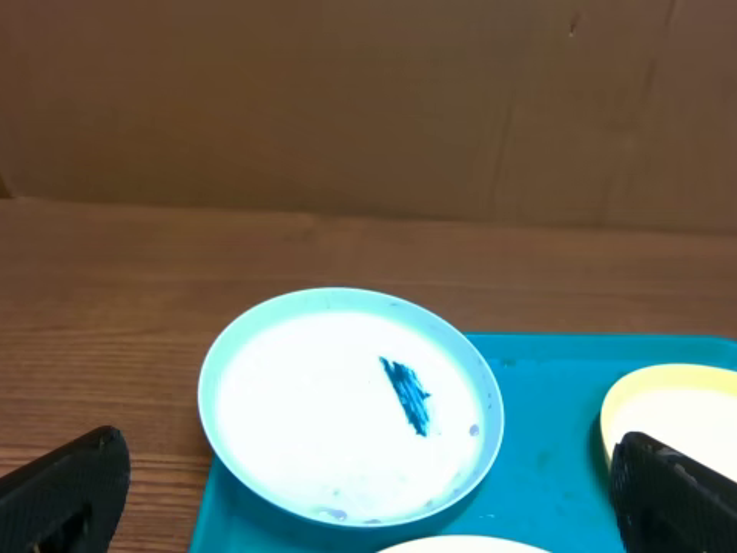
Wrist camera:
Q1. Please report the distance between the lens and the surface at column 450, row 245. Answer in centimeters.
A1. 55.7 cm

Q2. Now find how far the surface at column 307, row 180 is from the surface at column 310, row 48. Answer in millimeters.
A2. 150 mm

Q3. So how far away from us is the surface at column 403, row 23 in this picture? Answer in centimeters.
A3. 51.4 cm

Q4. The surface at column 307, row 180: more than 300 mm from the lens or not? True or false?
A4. True

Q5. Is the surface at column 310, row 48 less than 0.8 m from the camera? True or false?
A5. True

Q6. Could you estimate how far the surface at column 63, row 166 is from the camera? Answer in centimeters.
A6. 62.4 cm

